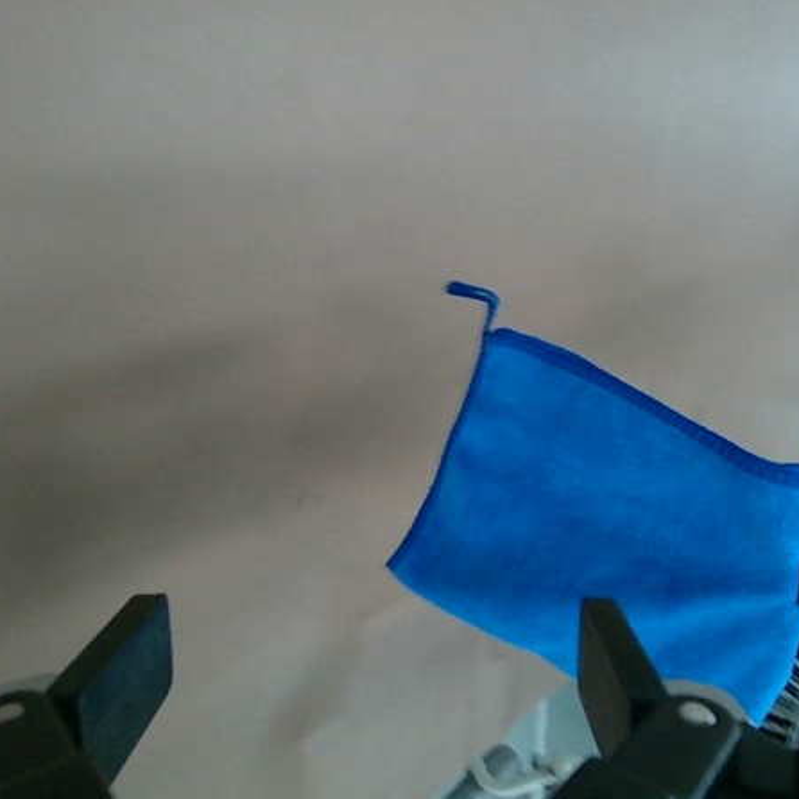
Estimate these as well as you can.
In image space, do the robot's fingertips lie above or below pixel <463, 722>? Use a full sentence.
In the image, the robot's fingertips are above pixel <463, 722>.

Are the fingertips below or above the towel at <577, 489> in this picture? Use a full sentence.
The fingertips appear below the towel at <577, 489> in the picture.

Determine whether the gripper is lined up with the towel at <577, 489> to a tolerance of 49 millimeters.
no

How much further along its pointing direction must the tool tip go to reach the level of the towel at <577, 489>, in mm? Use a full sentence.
The fingertips would draw level with the towel at <577, 489> after a forward move of 159 millimeters.

